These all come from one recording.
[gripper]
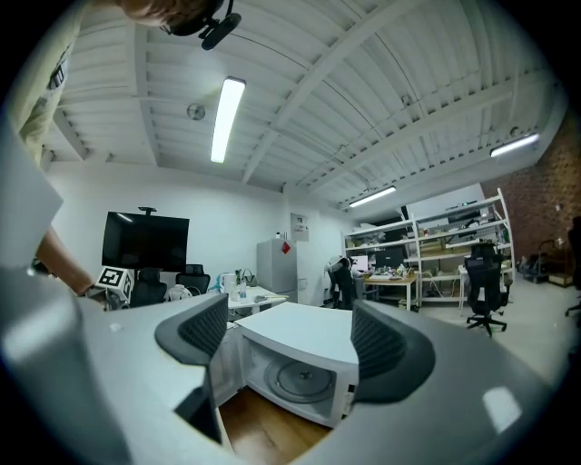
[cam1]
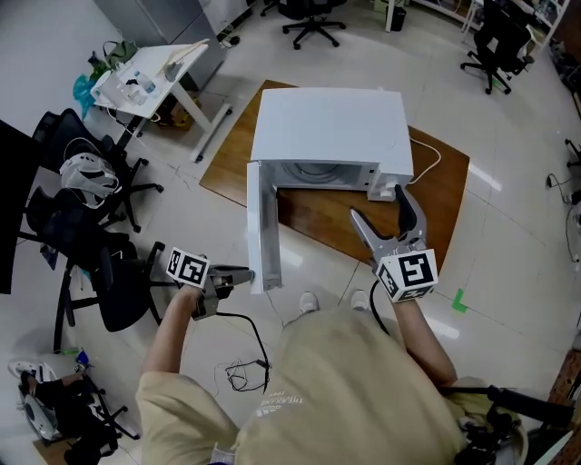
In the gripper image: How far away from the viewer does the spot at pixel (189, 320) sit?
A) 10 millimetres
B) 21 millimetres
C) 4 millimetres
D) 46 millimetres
D

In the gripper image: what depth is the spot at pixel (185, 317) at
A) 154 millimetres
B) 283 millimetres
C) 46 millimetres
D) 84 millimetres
C

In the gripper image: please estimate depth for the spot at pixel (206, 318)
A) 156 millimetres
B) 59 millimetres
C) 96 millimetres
B

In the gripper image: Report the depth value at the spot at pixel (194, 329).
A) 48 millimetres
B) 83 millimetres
A

